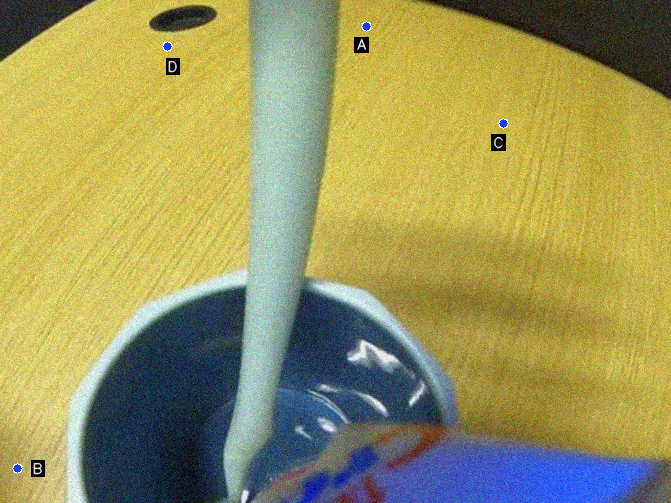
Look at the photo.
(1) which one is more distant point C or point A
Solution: Point A
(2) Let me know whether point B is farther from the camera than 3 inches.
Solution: Yes
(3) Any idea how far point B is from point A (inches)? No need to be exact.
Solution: About 15 inches
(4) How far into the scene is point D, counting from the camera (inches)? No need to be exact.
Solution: About 12 inches
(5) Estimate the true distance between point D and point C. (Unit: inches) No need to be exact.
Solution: About 9 inches
